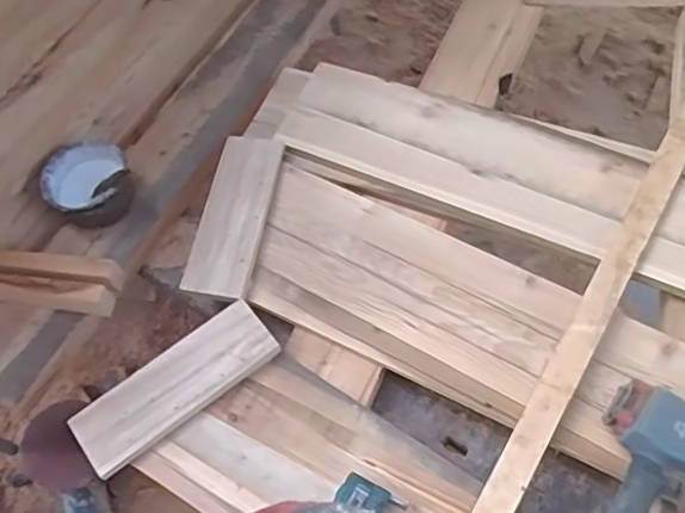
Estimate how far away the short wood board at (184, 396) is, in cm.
95.7
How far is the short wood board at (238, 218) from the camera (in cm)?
108.1
